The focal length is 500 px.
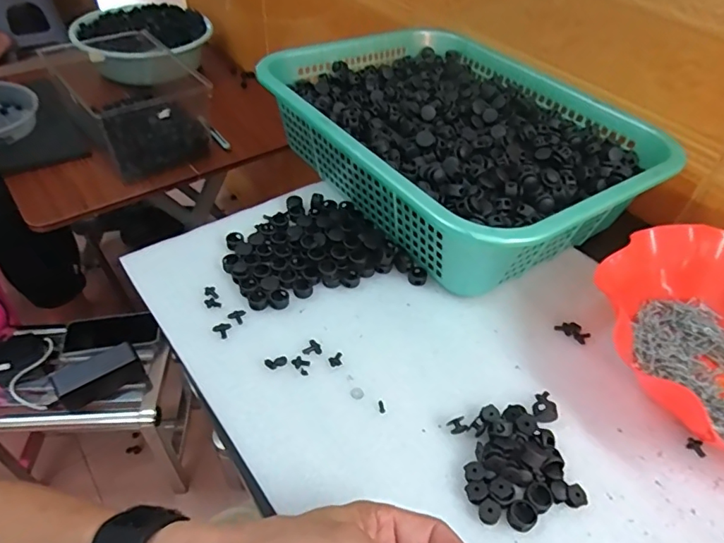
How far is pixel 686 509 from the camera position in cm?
33.3

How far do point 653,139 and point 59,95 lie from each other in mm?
1093

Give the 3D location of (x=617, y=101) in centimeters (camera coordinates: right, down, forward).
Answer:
(27.7, -18.4, 54.3)

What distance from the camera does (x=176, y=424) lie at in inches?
43.08

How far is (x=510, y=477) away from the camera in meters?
0.332

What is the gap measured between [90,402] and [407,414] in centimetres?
70.0

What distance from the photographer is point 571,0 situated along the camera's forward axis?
1.791 feet

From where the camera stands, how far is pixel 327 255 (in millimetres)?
461

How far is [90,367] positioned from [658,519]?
0.847 metres

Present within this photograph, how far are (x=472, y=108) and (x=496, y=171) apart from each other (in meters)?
0.141

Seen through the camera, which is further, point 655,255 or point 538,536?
point 655,255

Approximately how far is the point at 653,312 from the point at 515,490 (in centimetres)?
21.7

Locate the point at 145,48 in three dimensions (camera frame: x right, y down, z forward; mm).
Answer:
(-472, -488, 1093)

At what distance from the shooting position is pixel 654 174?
17.48 inches

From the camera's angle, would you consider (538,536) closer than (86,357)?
Yes

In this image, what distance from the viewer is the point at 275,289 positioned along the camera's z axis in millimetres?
441

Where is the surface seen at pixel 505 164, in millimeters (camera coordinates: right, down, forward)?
(132, -98, 461)

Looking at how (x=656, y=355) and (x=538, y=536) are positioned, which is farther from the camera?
(x=656, y=355)

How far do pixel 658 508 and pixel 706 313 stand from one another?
19.4 cm

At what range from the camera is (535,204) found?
0.427 meters

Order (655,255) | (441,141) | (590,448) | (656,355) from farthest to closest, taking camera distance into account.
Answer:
(441,141) > (655,255) > (656,355) > (590,448)

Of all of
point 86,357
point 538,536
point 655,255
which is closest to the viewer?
point 538,536

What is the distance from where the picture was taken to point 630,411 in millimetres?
385
